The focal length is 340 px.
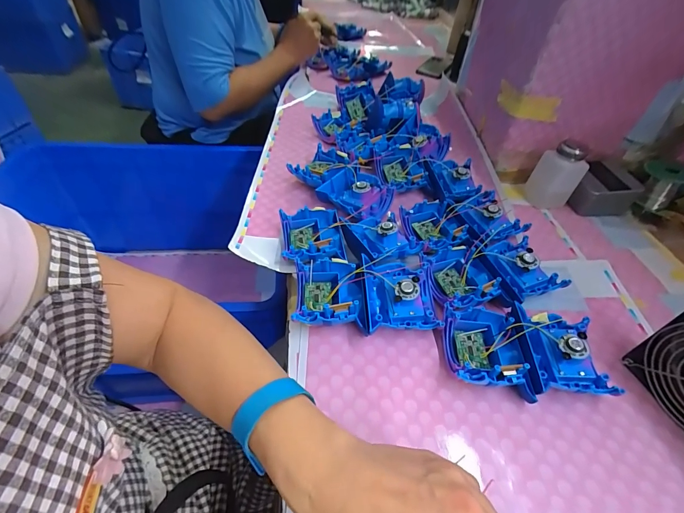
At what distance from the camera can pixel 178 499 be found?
30.6 cm

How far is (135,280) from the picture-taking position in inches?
10.41

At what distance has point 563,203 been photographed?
562 mm

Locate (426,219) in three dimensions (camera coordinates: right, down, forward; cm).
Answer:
(12.1, -5.3, 48.4)

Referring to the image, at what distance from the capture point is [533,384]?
0.316m

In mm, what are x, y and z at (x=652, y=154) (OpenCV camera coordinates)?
(532, -175, 579)

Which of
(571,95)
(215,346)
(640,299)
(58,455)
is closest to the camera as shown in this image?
(58,455)

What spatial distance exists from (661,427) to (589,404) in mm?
64

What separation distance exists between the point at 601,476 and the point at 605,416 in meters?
0.059

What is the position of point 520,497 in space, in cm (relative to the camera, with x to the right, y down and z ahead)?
(14.7, 19.9, 27.9)

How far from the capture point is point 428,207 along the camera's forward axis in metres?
0.486

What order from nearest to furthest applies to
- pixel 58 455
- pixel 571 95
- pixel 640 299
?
pixel 58 455 → pixel 640 299 → pixel 571 95

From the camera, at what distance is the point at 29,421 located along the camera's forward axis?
16.3cm

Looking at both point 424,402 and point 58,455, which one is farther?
point 424,402

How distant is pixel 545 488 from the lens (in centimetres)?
28.4

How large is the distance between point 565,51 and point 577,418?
447 millimetres

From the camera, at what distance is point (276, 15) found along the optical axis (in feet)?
3.480

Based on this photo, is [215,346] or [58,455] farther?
[215,346]

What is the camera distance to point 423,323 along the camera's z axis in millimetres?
366

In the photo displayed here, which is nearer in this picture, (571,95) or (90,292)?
(90,292)

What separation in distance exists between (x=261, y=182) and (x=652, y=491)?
576 mm

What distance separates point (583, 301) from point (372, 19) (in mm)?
1589

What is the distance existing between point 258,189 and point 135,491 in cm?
39.9
